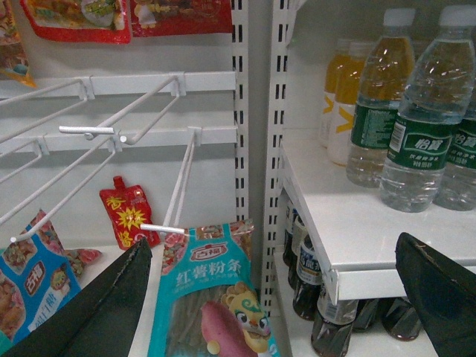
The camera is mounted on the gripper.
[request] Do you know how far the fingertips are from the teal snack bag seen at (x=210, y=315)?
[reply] I'd put it at 0.413m.
